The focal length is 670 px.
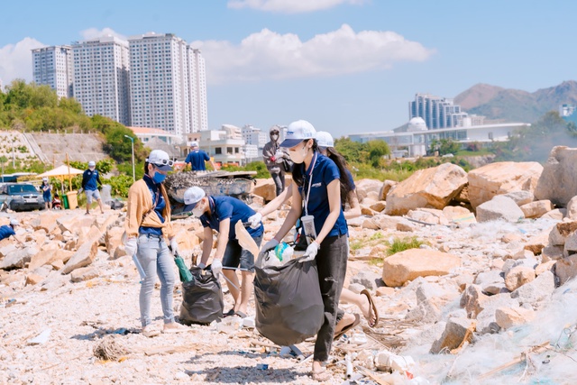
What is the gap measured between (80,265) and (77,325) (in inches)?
179

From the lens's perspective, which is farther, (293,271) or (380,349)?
(380,349)

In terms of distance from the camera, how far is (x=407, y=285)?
24.9 feet

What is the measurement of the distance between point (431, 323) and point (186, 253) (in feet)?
18.3

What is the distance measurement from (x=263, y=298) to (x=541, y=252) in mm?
4602

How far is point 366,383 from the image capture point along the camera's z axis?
14.4ft

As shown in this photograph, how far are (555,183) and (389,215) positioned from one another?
10.7ft

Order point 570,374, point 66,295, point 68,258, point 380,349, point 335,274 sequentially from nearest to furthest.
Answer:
point 570,374 → point 335,274 → point 380,349 → point 66,295 → point 68,258

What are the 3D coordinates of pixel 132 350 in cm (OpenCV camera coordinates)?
(-128, 130, 554)

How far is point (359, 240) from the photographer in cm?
1127

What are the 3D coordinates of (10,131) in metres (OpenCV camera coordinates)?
(-30.83, -6.80, 74.75)

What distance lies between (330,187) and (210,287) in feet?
7.81

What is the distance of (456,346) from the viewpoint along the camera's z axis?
4.61 metres

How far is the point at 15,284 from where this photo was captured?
11.9m

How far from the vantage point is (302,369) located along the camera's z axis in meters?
4.77

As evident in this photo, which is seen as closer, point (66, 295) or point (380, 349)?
point (380, 349)

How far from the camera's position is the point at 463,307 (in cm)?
581

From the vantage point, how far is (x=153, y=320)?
675 cm

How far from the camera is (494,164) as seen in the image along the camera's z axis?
15.2 m

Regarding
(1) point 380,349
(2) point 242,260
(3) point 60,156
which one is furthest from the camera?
(3) point 60,156

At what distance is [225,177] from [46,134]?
6654 cm

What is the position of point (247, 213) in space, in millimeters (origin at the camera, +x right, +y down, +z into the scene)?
(-374, 189, 6148)

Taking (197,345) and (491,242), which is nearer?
(197,345)
